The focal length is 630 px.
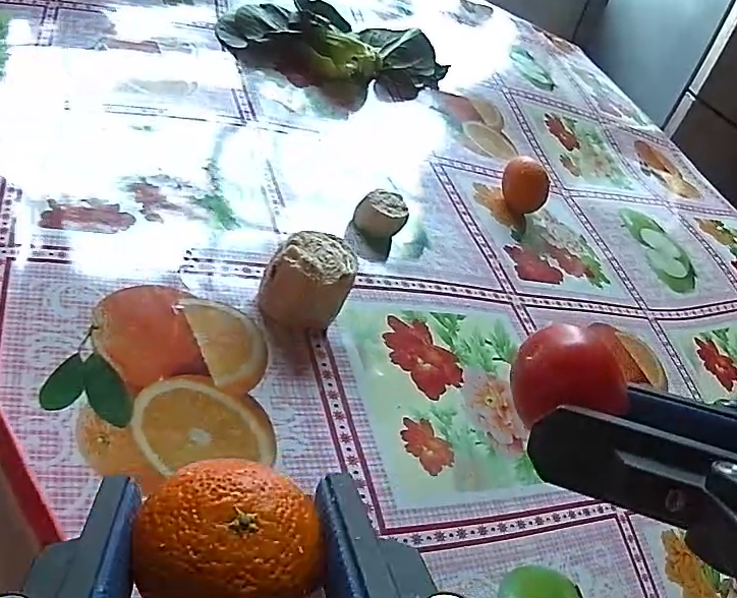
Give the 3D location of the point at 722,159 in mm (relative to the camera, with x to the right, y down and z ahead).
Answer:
(977, -375, 1479)

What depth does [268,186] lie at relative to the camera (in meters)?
0.31

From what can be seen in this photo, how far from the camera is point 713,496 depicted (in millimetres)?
109

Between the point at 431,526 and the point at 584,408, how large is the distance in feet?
0.29

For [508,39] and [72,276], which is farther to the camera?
[508,39]

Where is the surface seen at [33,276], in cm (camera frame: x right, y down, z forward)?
(-12.4, -1.0, 20.9)

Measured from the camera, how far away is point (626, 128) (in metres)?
0.61

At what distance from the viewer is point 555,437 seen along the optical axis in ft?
0.45

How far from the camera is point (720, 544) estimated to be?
0.10 metres

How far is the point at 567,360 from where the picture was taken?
0.15 m

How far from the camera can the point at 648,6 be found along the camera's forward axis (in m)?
1.54

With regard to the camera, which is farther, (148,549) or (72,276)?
(72,276)

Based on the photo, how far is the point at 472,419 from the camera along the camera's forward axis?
0.823ft

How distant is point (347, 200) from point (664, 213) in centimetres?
31.6

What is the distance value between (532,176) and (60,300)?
0.955ft

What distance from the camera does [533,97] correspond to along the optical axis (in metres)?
0.55

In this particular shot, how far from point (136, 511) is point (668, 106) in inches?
66.79

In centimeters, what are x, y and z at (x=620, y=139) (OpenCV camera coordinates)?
(25.7, -15.7, 58.0)

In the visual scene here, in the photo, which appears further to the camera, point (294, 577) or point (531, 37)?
point (531, 37)

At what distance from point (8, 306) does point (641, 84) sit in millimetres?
1743

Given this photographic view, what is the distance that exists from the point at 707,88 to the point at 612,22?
454mm

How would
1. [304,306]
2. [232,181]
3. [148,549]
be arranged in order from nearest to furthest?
1. [148,549]
2. [304,306]
3. [232,181]

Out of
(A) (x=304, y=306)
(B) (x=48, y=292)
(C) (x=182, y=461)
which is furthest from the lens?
(A) (x=304, y=306)
